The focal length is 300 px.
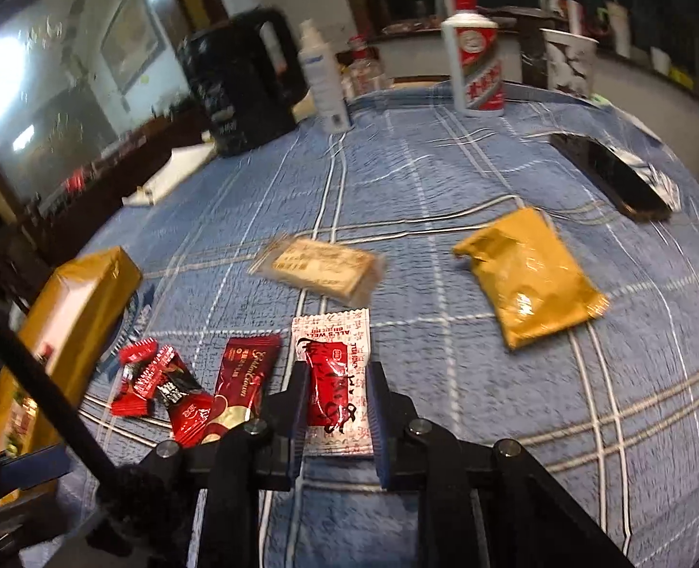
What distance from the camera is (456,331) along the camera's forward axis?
0.141 meters

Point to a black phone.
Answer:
(610, 175)

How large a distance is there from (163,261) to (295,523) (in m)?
0.269

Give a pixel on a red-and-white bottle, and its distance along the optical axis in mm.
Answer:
(478,60), 263 mm

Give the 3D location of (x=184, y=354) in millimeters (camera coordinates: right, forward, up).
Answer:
(-110, 172, -46)

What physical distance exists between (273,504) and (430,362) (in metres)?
0.099

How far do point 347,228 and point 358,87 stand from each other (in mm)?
295

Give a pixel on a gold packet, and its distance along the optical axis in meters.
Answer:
(531, 276), 0.123 meters

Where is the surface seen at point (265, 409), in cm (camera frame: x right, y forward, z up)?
(-2.6, 8.5, -4.0)

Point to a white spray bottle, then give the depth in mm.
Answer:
(324, 79), 311 mm

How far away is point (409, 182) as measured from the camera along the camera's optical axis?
0.235 m

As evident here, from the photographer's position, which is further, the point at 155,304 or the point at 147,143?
the point at 147,143

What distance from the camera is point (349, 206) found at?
237 millimetres

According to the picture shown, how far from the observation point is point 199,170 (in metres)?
0.443

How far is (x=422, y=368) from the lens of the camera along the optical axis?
132mm

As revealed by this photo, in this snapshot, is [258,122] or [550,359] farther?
[258,122]

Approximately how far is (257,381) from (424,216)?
15.6cm

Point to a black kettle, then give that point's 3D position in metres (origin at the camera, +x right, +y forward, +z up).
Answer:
(245, 79), at (-0.153, 0.349, 0.311)

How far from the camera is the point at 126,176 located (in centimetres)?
101.5

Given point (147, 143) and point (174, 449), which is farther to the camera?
point (147, 143)

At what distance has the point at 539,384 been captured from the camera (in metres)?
0.110

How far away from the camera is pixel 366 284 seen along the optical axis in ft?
0.563

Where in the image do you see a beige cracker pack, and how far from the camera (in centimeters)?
(322, 269), 18.0 centimeters
